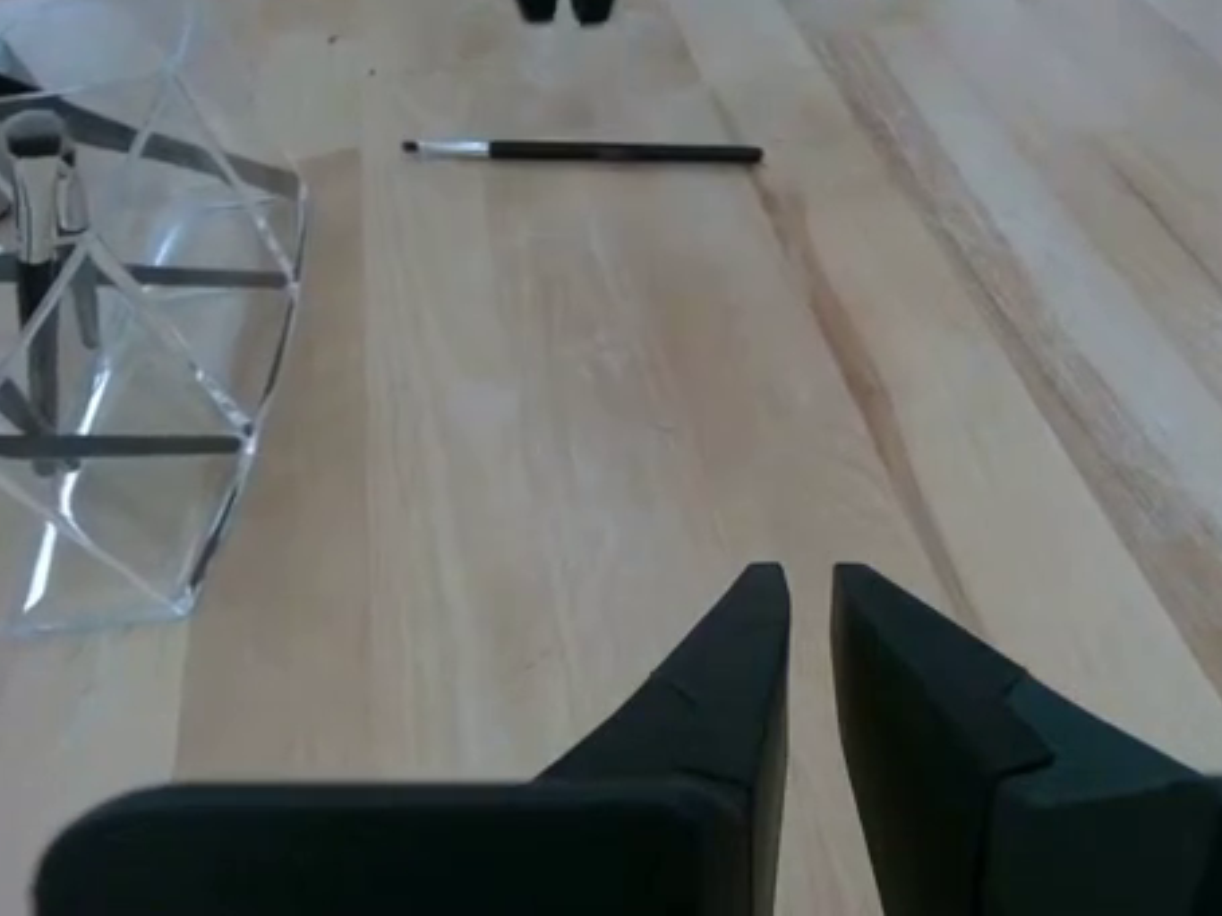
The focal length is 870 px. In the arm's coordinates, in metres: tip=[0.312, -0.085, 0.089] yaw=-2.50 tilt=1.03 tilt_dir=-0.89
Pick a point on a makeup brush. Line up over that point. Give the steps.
Makeup brush: pixel (30, 127)
Spot straight below the gripper: (798, 818)
Error right in the picture ≈ -0.131 m
Error up in the picture ≈ 0.087 m
Picture right, in the arm's axes = (cos(yaw), sin(yaw)) = (cos(-2.50), sin(-2.50)) = (-0.801, -0.598)
Picture up, in the arm's axes = (-sin(yaw), cos(yaw)) = (0.598, -0.801)
Move = error right × picture right + error up × picture up = -0.131 × (-0.801, -0.598) + 0.087 × (0.598, -0.801) = (0.157, 0.009) m
Target = tip + move = (0.312, -0.085) + (0.157, 0.009) = (0.469, -0.076) m
Distance to move = √(0.157² + 0.009²) = 0.157 m
Lined up to begin with (within 0.02 m)? 0.157 ≥ 0.02, so no
